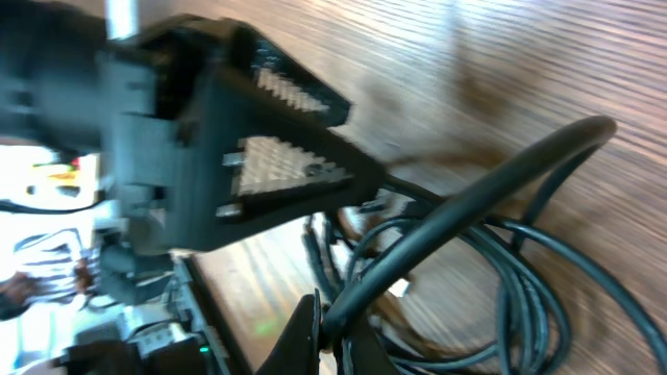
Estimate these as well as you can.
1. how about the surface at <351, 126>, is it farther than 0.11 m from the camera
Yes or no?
Yes.
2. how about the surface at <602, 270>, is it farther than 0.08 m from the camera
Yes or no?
Yes.
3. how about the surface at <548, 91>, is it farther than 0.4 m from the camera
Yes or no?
No.
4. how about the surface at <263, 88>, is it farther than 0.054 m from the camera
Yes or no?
Yes.
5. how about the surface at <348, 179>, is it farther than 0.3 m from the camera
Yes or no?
No.
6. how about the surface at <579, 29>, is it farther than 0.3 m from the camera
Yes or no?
No.
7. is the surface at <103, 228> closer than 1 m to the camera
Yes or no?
No.
